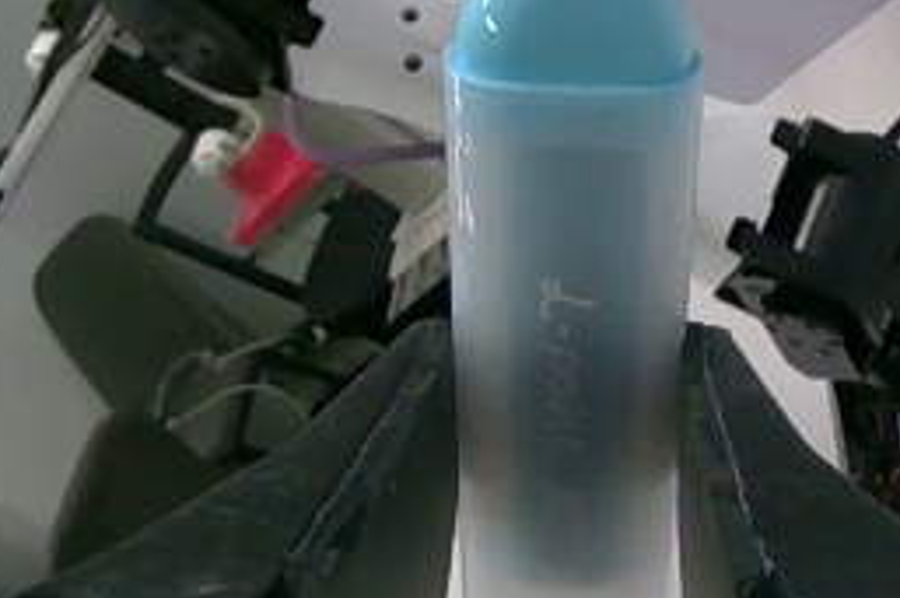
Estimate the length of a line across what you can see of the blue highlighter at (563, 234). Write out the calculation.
True size ≈ 2.3 cm
Edges: (453, 234), (688, 234)
Size in pixels = 688 - 453 = 235 px
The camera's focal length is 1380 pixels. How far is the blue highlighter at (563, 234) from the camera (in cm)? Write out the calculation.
Depth = focal length × true size / size in pixels = 1380 × 2.3 / 235 = 13.5 cm
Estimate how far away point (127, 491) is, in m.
1.638
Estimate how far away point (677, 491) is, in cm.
14.2
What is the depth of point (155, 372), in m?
2.741
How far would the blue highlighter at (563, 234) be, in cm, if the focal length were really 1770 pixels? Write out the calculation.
Depth = focal length × true size / size in pixels = 1770 × 2.3 / 235 = 17.3 cm
